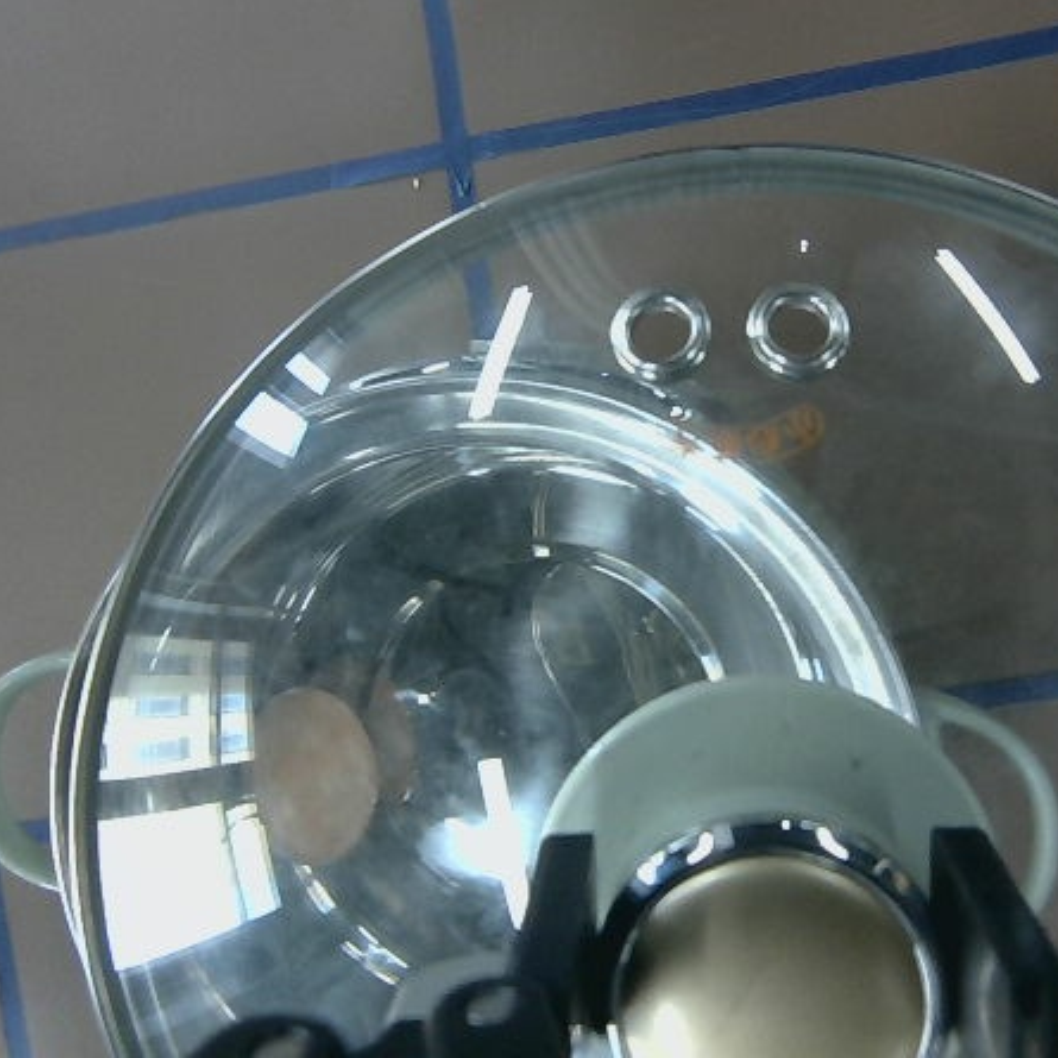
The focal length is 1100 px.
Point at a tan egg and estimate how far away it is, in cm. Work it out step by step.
Location: (317, 761)
Edge pixels: (315, 690), (315, 864)
Span in the image = 864 - 690 = 174 px
Actual span: about 3.7 cm
Depth = focal length * actual span / span in the image = 1100 * 3.7 / 174 = 23.4 cm
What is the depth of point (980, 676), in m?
0.41
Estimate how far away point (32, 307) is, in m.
0.45
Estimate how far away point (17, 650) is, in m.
0.45
